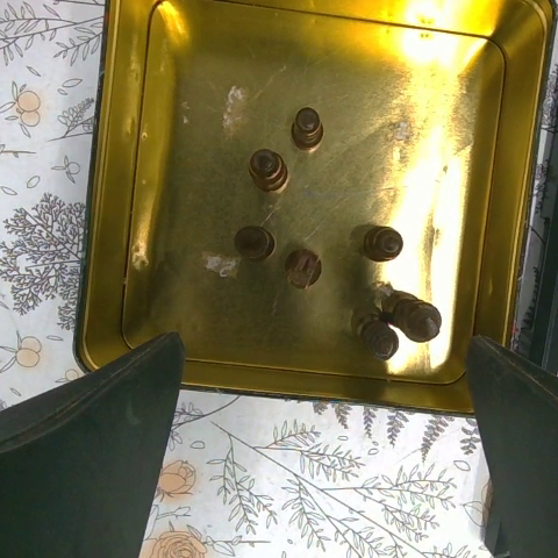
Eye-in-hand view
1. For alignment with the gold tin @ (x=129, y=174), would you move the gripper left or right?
left
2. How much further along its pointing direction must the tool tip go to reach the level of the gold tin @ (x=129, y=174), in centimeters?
9.4 cm
